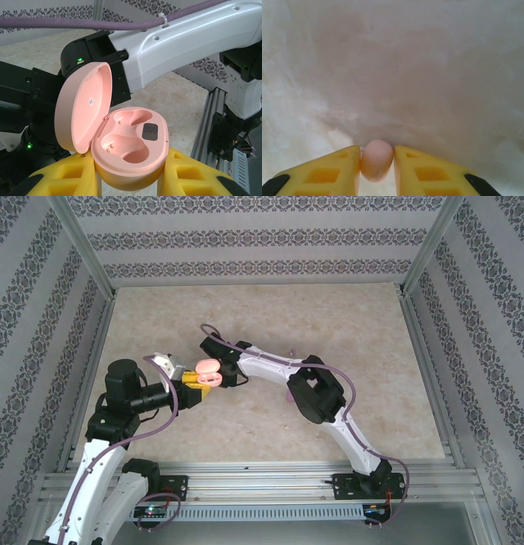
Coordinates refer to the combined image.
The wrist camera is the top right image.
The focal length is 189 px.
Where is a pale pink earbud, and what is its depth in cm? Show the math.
Location: (376, 160)
Opposite edges: (367, 179), (384, 141)
Size in the image = √((384 - 367)² + (179 - 141)²) = 42 px
Real size ≈ 2.0 cm
Depth = focal length · real size / size in the image = 189 · 2.0 / 42 = 9.0 cm
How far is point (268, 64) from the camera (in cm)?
12.0
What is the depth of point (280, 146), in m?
0.142
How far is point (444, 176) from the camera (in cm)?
6.6
